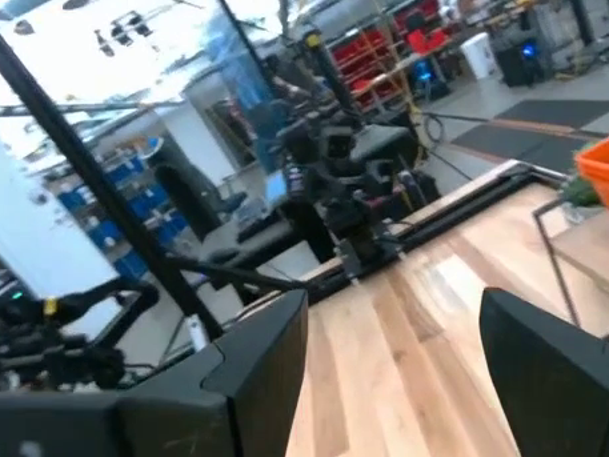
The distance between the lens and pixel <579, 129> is 108.5 inches.
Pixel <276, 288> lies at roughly 37.5 inches from the camera.
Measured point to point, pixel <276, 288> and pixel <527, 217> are 20.8 inches apart.
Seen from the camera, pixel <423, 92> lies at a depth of 175.6 inches.
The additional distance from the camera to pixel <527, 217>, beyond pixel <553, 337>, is 26.7 inches.
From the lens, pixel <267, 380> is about 2.8 inches away.
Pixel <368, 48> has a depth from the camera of 164.3 inches.
